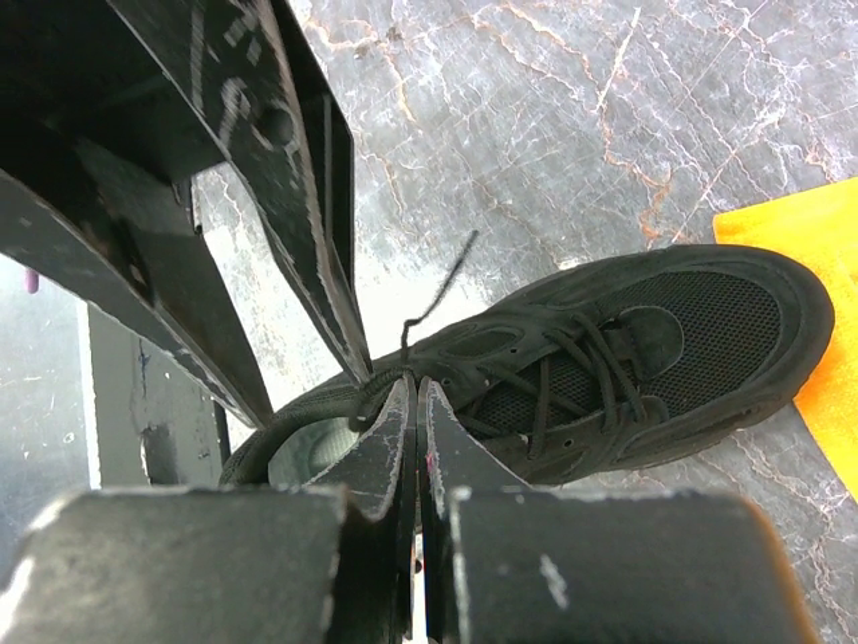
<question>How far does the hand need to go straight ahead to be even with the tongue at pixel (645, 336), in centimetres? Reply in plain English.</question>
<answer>In the gripper's forward direction, the gap from the tips to the tongue at pixel (645, 336) measures 4.9 cm.</answer>
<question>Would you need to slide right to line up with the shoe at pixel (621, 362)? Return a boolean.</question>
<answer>True</answer>
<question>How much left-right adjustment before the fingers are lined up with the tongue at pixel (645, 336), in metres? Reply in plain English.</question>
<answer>Measured left/right from the fingertips, the tongue at pixel (645, 336) sits 0.089 m right.</answer>
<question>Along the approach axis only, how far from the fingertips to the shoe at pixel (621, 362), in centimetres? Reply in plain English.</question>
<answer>Depth-wise, along the approach, the shoe at pixel (621, 362) lies in front of the fingers by 4.1 cm.</answer>
